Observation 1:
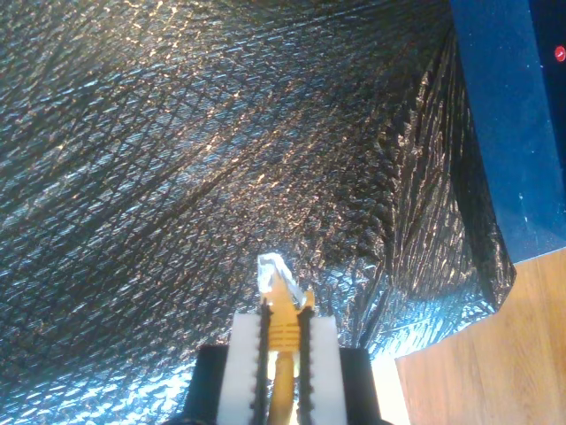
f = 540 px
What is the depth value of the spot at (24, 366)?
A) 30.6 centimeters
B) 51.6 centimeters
A)

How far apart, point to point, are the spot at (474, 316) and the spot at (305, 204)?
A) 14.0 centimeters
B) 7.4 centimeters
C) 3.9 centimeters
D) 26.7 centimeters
A)

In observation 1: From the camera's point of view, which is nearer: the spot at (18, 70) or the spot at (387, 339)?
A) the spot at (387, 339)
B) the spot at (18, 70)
B)

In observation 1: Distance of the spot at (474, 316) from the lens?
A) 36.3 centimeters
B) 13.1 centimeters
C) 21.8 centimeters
A)

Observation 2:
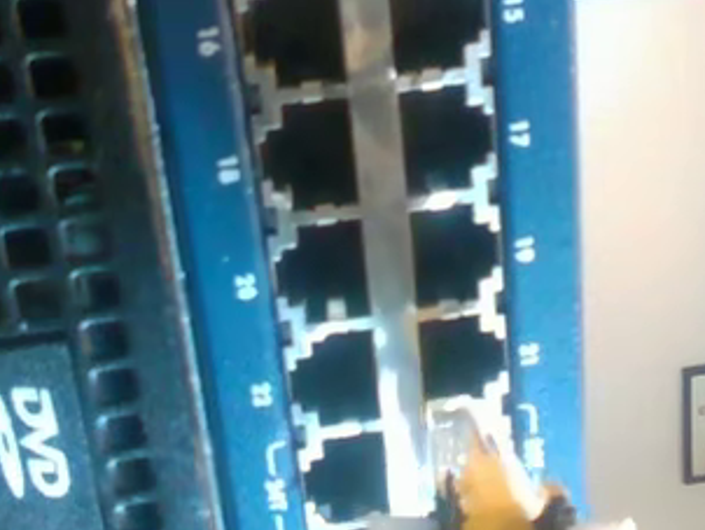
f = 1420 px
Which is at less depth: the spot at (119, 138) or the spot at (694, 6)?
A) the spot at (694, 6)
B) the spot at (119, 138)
B)

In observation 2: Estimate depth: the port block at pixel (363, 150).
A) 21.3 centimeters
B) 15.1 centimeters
B)

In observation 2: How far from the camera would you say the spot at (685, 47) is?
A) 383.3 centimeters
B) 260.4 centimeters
A)

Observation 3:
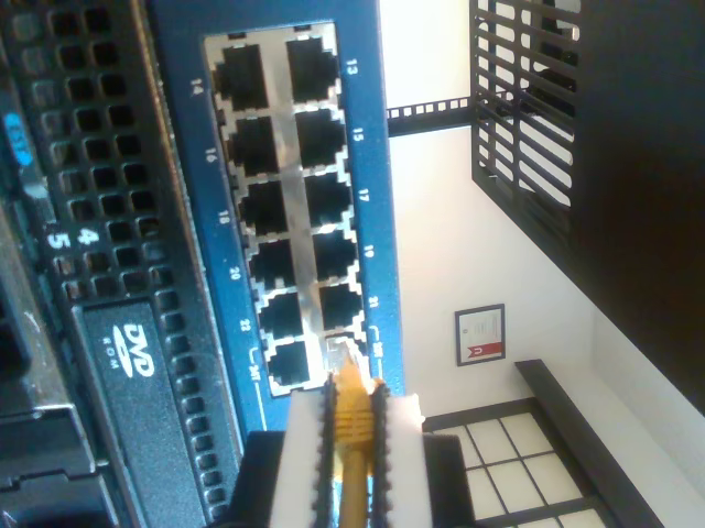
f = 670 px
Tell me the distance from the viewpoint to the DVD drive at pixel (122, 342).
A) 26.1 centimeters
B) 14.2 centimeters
B)

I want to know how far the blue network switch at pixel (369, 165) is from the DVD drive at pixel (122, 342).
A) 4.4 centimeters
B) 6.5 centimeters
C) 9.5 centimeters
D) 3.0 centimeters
B)

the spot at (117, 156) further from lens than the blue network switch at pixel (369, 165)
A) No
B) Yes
A)

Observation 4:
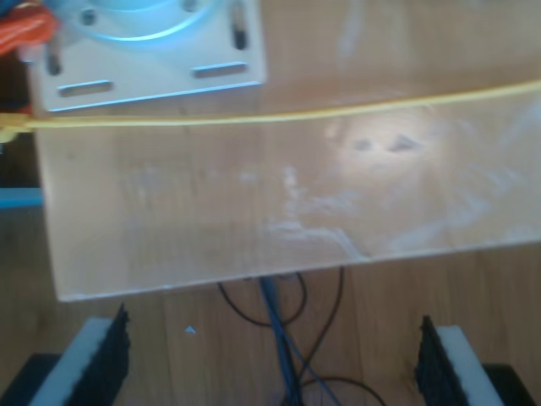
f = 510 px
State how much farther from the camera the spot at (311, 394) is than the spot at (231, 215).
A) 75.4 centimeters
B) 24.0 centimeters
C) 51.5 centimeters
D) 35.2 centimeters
A)

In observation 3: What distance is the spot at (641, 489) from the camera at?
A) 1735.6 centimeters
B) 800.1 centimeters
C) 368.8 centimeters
C)

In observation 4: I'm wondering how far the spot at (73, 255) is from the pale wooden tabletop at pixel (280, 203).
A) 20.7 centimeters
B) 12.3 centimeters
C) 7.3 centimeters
B)

